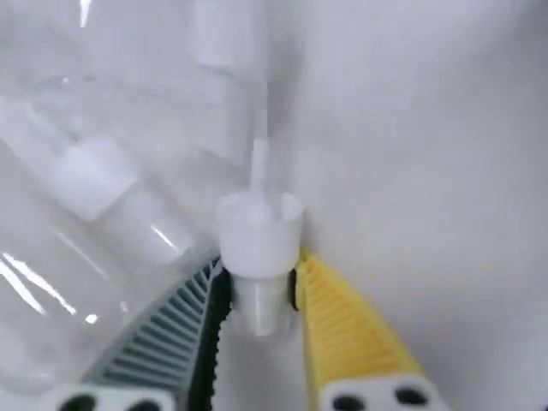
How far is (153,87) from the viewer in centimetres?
12.5

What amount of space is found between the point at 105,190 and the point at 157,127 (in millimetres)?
27

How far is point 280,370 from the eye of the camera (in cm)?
14.0

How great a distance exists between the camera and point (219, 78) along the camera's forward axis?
0.124 meters

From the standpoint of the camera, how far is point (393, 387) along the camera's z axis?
8.6cm

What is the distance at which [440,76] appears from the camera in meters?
0.120

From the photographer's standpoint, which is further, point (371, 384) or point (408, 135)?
point (408, 135)

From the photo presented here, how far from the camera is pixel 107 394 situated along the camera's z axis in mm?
82

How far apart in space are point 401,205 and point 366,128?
27mm

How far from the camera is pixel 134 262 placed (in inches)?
5.36

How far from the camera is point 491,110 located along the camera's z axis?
0.397ft

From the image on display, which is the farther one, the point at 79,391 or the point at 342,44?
the point at 342,44

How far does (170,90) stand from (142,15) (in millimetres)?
23

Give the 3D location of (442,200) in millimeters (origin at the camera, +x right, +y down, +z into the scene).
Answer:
(54, -2, 125)

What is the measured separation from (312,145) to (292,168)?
0.010m

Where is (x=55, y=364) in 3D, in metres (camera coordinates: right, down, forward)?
(-0.082, 0.058, 0.144)

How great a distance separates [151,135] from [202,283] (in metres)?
0.052

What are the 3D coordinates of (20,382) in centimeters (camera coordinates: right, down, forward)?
(-9.6, 6.6, 14.5)

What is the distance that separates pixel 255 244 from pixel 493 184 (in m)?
0.079

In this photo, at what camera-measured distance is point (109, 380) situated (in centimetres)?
8.9

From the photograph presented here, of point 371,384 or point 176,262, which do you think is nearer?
point 371,384
